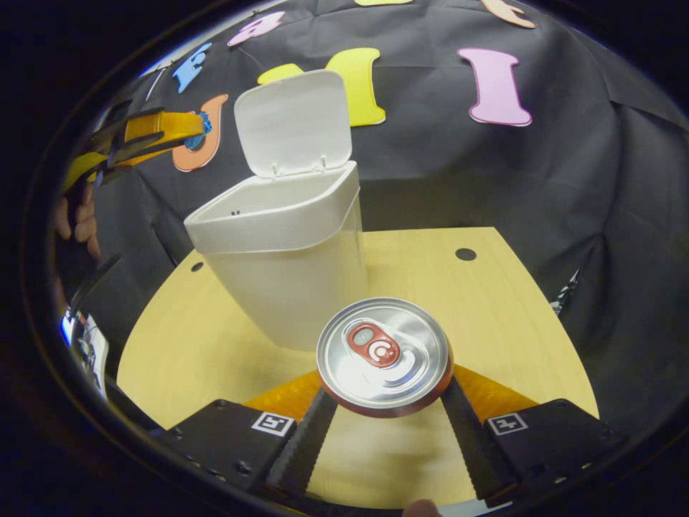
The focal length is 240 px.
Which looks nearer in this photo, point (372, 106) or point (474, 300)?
point (474, 300)

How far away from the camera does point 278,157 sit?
33.5cm

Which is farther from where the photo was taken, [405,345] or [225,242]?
[225,242]

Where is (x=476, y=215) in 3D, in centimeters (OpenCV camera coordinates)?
(37.3, -14.6, 57.2)

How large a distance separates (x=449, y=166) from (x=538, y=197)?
0.932 feet

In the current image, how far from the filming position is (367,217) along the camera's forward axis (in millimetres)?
643

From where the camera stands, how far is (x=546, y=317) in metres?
0.297

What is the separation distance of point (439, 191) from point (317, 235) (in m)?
0.460

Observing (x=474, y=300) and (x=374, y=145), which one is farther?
(x=374, y=145)

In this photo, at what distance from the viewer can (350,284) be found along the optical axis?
0.296m

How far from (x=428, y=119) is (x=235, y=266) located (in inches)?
20.79

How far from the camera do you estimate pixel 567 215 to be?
41.6 centimetres

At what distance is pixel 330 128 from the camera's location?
0.288 metres

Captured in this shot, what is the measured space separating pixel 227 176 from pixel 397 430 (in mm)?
829

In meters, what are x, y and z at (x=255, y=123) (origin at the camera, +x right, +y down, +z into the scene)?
(-0.160, -0.244, 0.289)

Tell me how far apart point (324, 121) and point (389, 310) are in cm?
31.3

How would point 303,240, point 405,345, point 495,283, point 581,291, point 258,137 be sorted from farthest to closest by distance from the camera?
point 581,291
point 495,283
point 258,137
point 303,240
point 405,345

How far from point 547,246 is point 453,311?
1.525 ft

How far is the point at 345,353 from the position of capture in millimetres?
106

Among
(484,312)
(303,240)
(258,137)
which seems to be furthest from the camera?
(484,312)

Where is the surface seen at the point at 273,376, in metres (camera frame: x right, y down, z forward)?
(-0.134, 0.225, 0.336)

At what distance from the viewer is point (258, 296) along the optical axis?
0.285 metres

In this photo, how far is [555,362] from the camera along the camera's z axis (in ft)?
0.717
